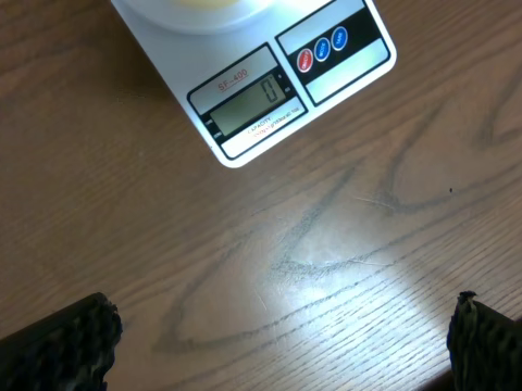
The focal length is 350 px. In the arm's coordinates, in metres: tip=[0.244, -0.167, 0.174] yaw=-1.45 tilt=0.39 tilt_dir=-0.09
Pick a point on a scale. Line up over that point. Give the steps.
Scale: pixel (261, 61)
Where the gripper would land: (265, 221)
Gap right in the picture ≈ -0.004 m
Gap up in the picture ≈ 0.114 m
Picture right, in the arm's axes = (cos(yaw), sin(yaw)) = (cos(-1.45), sin(-1.45)) = (0.121, -0.993)
Picture up, in the arm's axes = (-sin(yaw), cos(yaw)) = (0.993, 0.121)
Move = gap right * picture right + gap up * picture up = -0.004 * (0.121, -0.993) + 0.114 * (0.993, 0.121) = (0.113, 0.018) m
New position = tip + move = (0.244, -0.167) + (0.113, 0.018) = (0.357, -0.149) m
Distance to move = sqrt(0.113^2 + 0.018^2) = 0.114 m
Lined up to begin with (within 0.02 m)? 0.114 >= 0.02, so no
